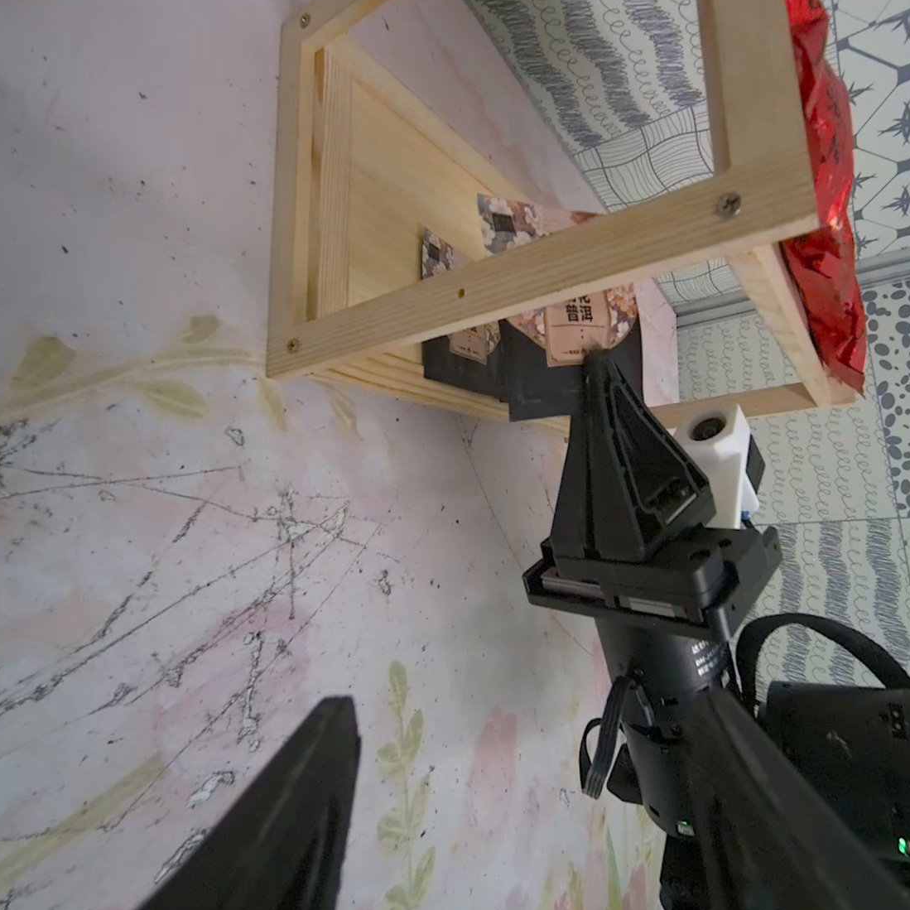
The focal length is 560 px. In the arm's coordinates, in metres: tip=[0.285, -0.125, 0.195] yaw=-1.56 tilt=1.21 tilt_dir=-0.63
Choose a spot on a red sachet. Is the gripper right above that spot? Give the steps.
Red sachet: pixel (818, 255)
Where the gripper would land: (74, 689)
Error right in the image ≈ 0.162 m
Error up in the image ≈ 0.166 m
Image right, in the arm's axes = (cos(yaw), sin(yaw)) = (cos(-1.56), sin(-1.56)) = (0.011, -1.000)
Image up, in the arm's axes = (-sin(yaw), cos(yaw)) = (1.000, 0.011)
Move = error right * image right + error up * image up = 0.162 * (0.011, -1.000) + 0.166 * (1.000, 0.011) = (0.168, -0.160) m
New position = tip + move = (0.285, -0.125) + (0.168, -0.160) = (0.453, -0.285) m
Length of the move = sqrt(0.168^2 + (-0.160)^2) = 0.232 m
Lined up (within 0.02 m)? 0.232 >= 0.02, so no
